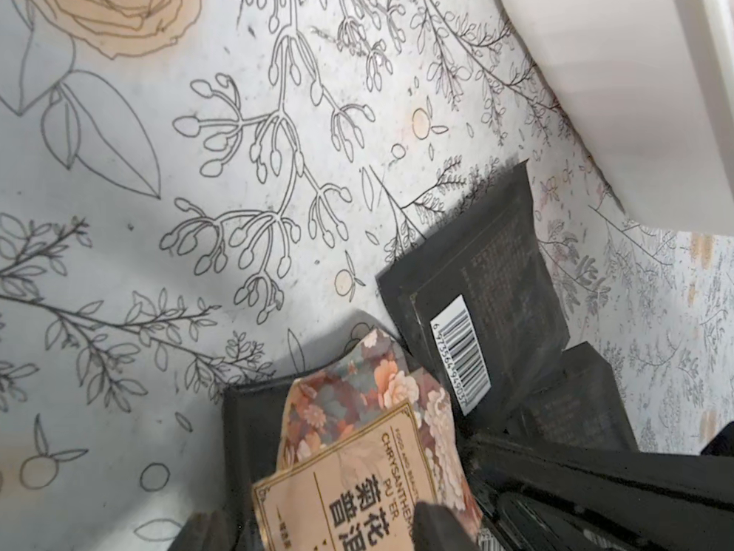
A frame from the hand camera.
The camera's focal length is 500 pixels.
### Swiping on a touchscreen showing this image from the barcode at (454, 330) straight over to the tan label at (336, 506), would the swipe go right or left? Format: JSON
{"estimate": "left"}

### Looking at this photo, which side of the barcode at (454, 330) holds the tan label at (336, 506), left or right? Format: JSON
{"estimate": "left"}

